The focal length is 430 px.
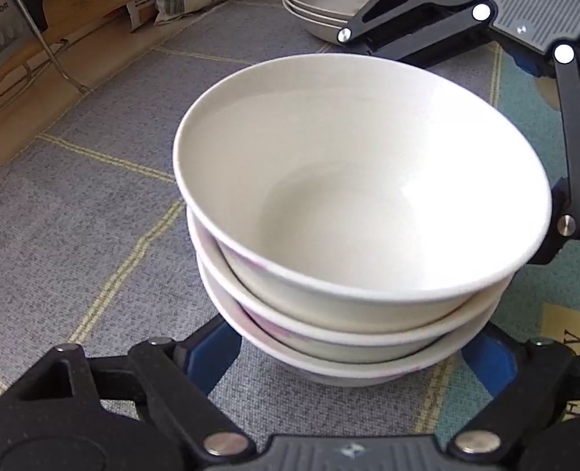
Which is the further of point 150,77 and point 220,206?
point 150,77

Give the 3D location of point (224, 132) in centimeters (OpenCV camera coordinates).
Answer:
(-2.1, -3.2, 13.1)

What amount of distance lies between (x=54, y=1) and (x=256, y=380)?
0.329 m

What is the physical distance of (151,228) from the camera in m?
0.220

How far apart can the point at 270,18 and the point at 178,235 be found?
0.985 feet

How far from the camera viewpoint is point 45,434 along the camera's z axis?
58 mm

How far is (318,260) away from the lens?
0.462 ft

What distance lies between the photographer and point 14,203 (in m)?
0.237

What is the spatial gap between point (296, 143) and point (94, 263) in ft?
0.414

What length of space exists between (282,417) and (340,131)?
0.111 metres

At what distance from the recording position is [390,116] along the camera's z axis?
14.9cm

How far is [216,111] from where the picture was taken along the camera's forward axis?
0.128 metres

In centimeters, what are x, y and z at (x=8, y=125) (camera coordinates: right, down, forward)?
(-24.8, -8.9, 30.2)

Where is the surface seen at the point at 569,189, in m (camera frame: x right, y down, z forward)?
(0.093, -0.015, 0.121)

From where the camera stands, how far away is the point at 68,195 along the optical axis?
0.241 metres

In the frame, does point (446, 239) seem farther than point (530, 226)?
Yes

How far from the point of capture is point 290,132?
149 mm

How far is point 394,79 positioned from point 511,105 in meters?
0.210

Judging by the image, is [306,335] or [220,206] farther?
[220,206]

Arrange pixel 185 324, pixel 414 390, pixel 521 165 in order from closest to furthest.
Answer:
1. pixel 521 165
2. pixel 414 390
3. pixel 185 324

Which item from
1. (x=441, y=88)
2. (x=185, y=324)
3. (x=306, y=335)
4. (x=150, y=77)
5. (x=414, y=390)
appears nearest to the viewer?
(x=306, y=335)

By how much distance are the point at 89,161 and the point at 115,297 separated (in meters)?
0.117

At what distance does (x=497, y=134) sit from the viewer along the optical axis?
124mm
